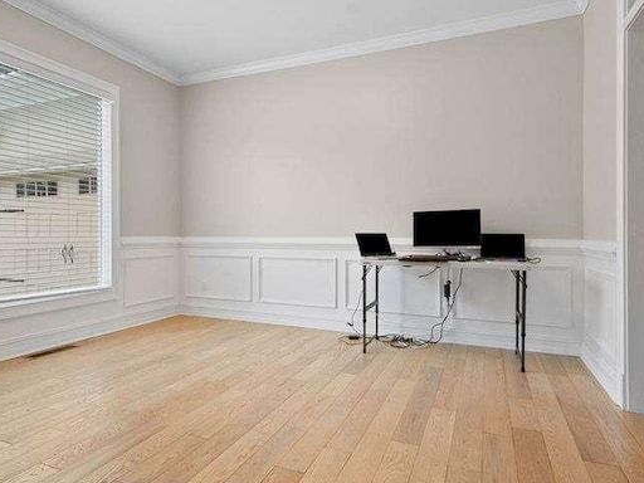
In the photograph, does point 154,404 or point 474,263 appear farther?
point 474,263

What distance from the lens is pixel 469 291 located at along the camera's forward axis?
11.8ft

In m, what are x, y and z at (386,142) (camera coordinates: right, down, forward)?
(0.63, -0.96, 3.89)

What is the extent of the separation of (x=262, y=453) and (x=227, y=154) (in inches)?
139

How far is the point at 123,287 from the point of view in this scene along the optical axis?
13.3 feet

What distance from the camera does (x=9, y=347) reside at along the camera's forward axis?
306cm

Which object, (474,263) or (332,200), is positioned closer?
(474,263)

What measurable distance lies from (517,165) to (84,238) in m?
4.02

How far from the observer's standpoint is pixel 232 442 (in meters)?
1.87

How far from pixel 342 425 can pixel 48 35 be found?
12.7ft

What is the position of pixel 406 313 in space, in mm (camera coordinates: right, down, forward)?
(798, 684, 3809)

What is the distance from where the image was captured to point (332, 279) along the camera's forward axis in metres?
4.09

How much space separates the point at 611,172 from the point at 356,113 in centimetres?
223

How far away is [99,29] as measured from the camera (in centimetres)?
361

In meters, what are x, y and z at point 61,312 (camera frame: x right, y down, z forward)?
(-2.34, 0.64, 3.45)

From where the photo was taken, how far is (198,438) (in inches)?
74.5

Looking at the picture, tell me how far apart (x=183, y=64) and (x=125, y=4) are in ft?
3.93

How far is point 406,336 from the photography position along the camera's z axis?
3.77m

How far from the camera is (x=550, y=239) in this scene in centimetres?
338

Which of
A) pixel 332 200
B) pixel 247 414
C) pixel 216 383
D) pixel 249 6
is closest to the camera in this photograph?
pixel 247 414

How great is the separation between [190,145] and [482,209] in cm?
336

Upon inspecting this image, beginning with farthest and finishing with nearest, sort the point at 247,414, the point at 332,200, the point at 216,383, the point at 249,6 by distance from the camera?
1. the point at 332,200
2. the point at 249,6
3. the point at 216,383
4. the point at 247,414

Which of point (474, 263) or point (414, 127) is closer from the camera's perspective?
point (474, 263)
